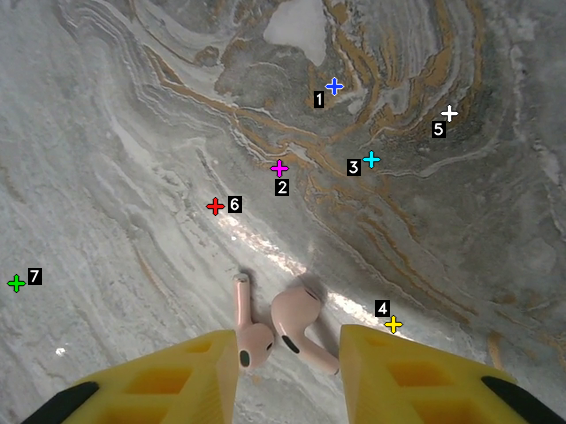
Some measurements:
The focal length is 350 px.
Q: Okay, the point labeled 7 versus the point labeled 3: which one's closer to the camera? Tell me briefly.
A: The point labeled 3, I think.
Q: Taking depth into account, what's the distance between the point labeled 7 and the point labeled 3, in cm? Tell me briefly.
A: Around 21 centimetres, point to point.
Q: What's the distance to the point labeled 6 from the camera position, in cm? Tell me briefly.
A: The point labeled 6 sits about 13 centimetres away.
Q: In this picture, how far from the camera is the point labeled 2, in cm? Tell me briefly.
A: It's 11 centimetres away.
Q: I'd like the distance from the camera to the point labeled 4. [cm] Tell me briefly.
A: Approximately 11 centimetres.
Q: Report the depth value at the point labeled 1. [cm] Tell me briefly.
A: It's about 10 centimetres away.
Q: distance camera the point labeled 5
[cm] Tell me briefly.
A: Somewhere near 9 centimetres.
